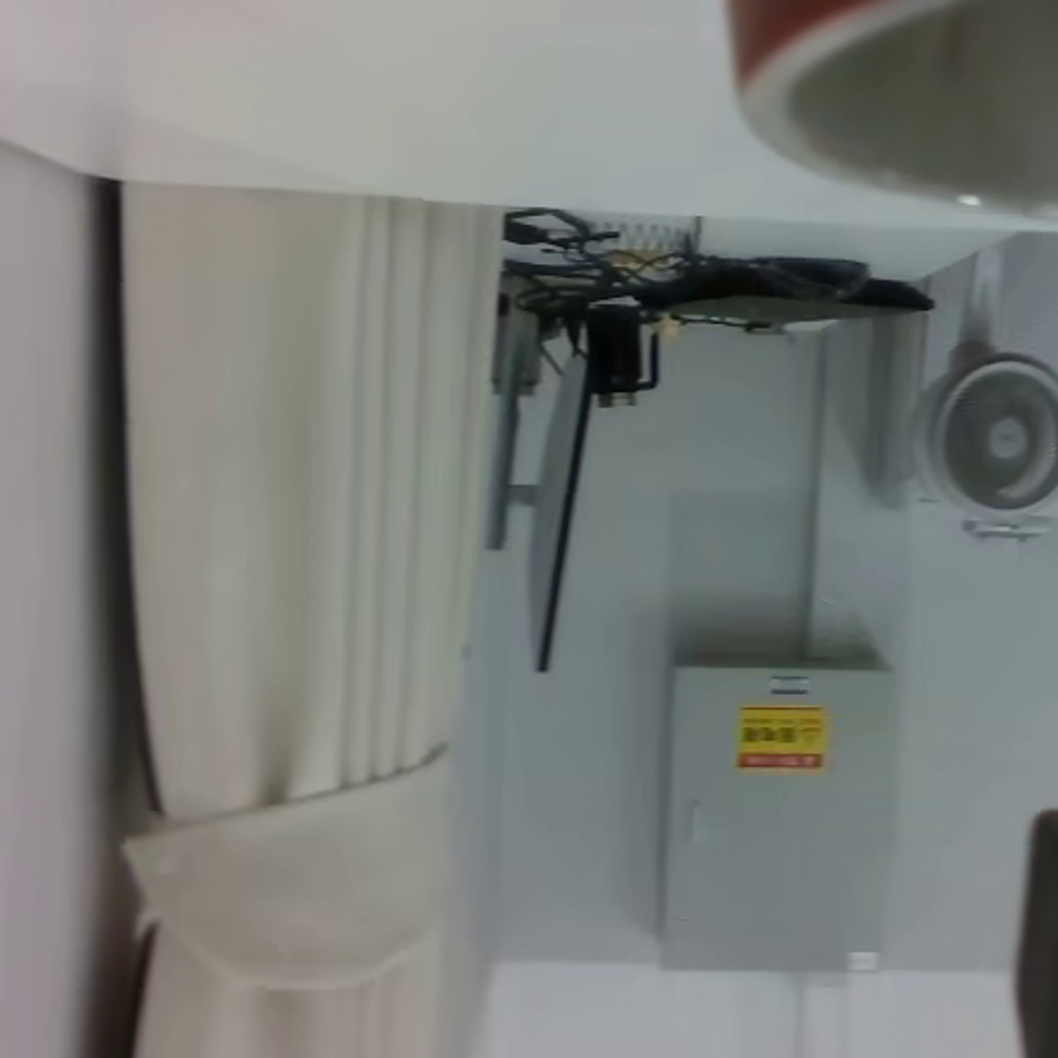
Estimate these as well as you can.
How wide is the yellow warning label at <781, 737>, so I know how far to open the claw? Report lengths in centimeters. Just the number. 14.0
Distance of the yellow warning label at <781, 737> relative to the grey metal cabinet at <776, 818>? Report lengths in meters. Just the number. 0.134
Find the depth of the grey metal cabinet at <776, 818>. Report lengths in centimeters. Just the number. 214.3
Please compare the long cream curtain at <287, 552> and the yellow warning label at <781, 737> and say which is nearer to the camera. long cream curtain
